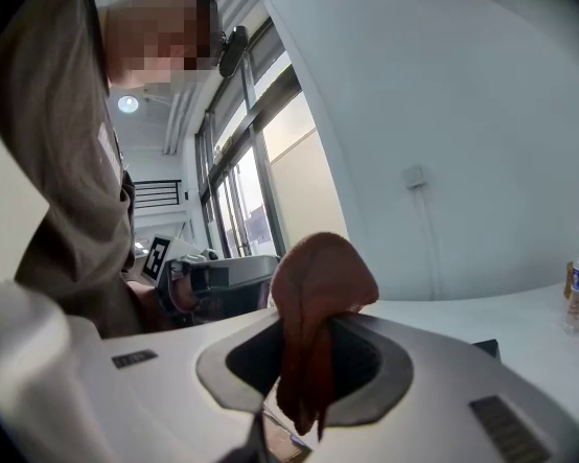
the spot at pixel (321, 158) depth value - 117.9 cm.
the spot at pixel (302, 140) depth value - 130.0 cm.
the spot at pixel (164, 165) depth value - 366.9 cm.
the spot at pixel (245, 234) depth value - 218.5 cm.
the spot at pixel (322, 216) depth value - 125.4 cm.
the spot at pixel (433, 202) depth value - 49.6 cm.
